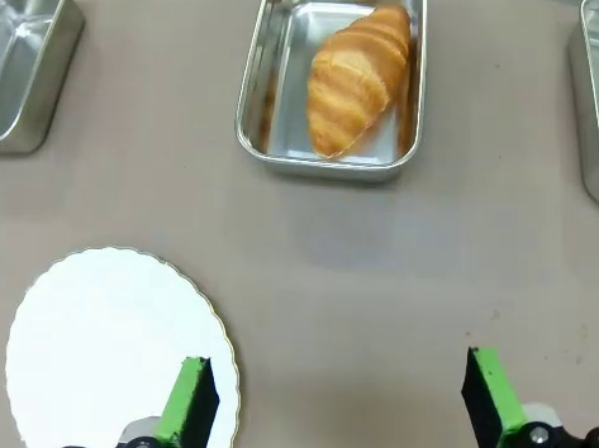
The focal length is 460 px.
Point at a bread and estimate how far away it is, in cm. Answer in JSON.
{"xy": [361, 61], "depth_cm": 31.6}
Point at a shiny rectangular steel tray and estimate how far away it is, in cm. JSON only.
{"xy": [29, 27], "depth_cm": 40.7}
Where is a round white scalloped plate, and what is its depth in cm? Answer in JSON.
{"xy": [108, 324], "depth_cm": 33.8}
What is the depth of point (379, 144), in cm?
35.1
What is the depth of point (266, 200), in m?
0.35
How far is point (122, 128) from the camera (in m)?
0.38
